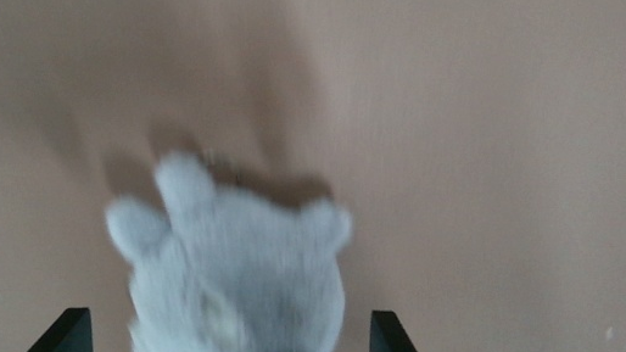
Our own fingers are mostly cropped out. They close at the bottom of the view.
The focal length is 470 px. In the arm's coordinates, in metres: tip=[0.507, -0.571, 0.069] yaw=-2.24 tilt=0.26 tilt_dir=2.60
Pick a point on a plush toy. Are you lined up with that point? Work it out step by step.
Plush toy: pixel (236, 290)
Where the gripper would land: (233, 271)
Offset right in the image ≈ 0.001 m
Offset up in the image ≈ -0.008 m
Image right, in the arm's axes = (cos(yaw), sin(yaw)) = (cos(-2.24), sin(-2.24)) = (-0.620, -0.784)
Image up, in the arm's axes = (-sin(yaw), cos(yaw)) = (0.784, -0.620)
Move = offset right × image right + offset up × image up = 0.001 × (-0.620, -0.784) + (-0.008) × (0.784, -0.620) = (-0.007, 0.004) m
New position = tip + move = (0.507, -0.571) + (-0.007, 0.004) = (0.500, -0.567) m
Length of the move = √((-0.007)² + 0.004²) = 0.008 m
Lined up (within 0.02 m)? 0.008 < 0.02, so yes
